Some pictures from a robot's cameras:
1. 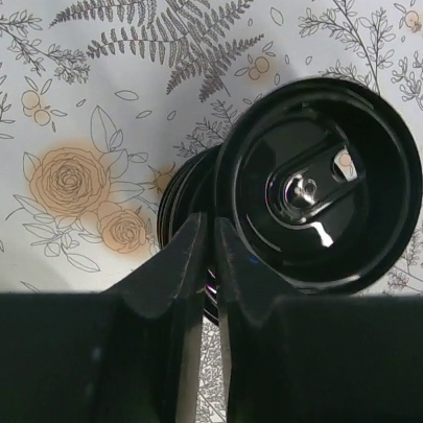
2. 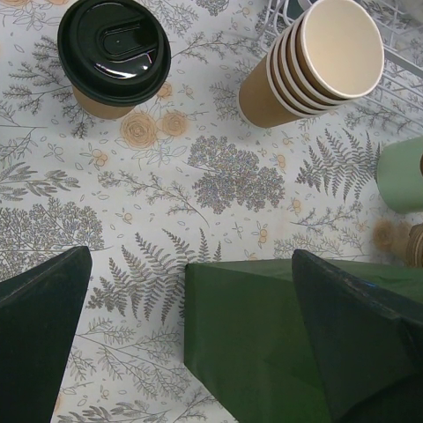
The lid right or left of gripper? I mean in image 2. left
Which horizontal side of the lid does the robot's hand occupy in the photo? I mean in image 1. left
